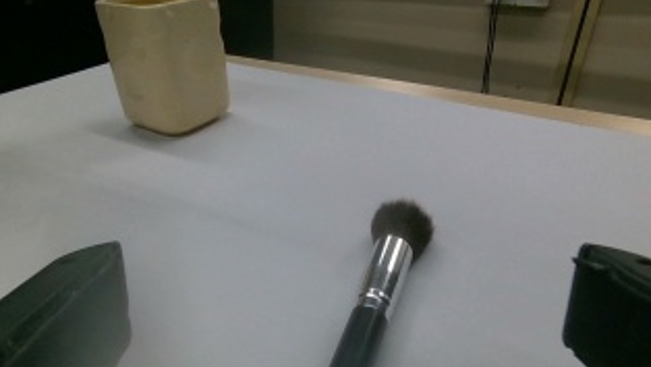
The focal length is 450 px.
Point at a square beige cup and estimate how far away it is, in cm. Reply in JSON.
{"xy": [160, 23], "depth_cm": 34.7}
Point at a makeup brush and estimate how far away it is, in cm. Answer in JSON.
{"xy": [401, 222], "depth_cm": 23.9}
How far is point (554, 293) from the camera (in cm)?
22.0
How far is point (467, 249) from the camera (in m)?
0.252
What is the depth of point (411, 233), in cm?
23.7
